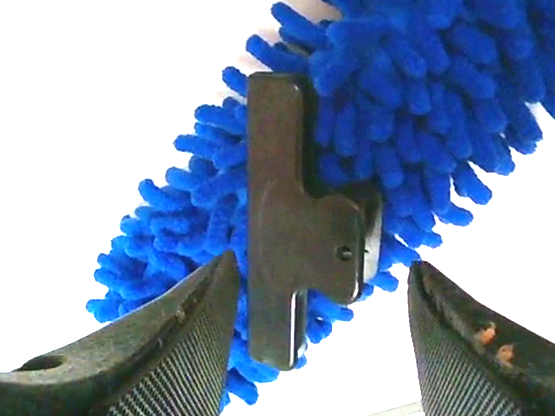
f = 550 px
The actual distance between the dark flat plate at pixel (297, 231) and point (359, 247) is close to 2.2 cm.
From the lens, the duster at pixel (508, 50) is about 14.7 cm away.
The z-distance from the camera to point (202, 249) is 19.1 cm.
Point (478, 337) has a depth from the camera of 8.8 cm.
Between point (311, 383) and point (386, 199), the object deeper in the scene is point (311, 383).
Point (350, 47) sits 16.2 cm from the camera.
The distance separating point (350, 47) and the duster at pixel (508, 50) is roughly 4.6 cm.
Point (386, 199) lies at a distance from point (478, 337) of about 8.6 cm.
